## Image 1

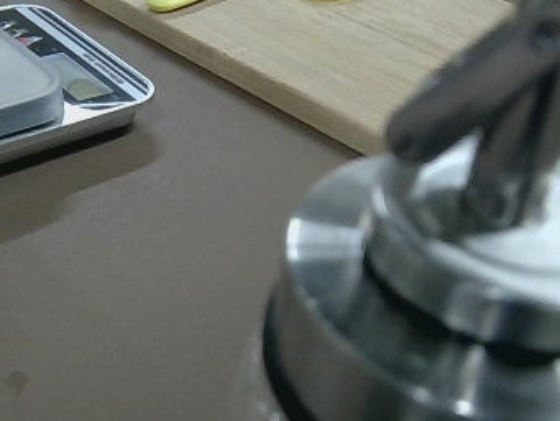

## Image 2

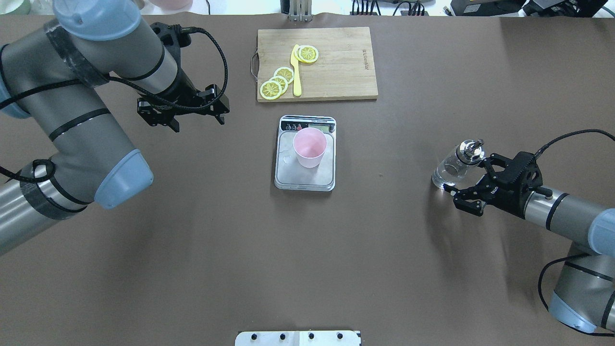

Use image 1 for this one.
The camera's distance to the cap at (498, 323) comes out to 7.5 centimeters.
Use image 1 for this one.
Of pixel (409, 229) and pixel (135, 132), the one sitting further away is pixel (135, 132).
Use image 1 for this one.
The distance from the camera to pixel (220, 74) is 47.5 centimeters.
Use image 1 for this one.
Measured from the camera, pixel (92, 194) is 36.6 centimeters away.
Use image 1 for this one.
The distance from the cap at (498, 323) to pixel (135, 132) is 35.9 centimeters.
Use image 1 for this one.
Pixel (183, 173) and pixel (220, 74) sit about 10.9 centimeters from each other.
